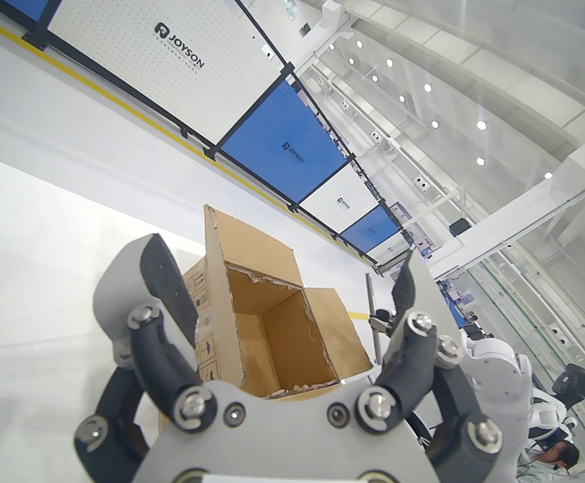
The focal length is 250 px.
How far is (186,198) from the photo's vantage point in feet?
5.928

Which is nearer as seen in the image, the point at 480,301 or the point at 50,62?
the point at 50,62

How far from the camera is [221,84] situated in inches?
80.64

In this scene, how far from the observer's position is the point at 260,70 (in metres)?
2.060

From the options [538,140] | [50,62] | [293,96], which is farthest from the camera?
[538,140]

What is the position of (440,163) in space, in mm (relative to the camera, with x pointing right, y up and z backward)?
(3746, 1970, -6235)

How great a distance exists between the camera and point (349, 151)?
3.099 meters

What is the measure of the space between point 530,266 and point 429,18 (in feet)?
19.925

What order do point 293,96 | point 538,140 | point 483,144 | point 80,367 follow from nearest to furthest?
point 80,367
point 293,96
point 538,140
point 483,144

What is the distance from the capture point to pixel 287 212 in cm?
333.7

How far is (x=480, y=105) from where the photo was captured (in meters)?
5.057

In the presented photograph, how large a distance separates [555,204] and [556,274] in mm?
2390

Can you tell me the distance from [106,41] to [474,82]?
6.275 meters

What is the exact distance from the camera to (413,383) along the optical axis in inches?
2.65

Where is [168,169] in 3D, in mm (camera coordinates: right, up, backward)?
(-934, 546, -1822)

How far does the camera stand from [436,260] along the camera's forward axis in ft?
18.253

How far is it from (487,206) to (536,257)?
5.891ft

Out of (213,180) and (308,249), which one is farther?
(308,249)

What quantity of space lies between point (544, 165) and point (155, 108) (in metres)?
6.564

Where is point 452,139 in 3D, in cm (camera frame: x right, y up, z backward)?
(395.0, 251.8, -601.6)

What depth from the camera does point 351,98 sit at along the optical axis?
6.662 meters

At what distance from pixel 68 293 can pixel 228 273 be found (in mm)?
258

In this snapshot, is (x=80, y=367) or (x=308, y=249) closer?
(x=80, y=367)
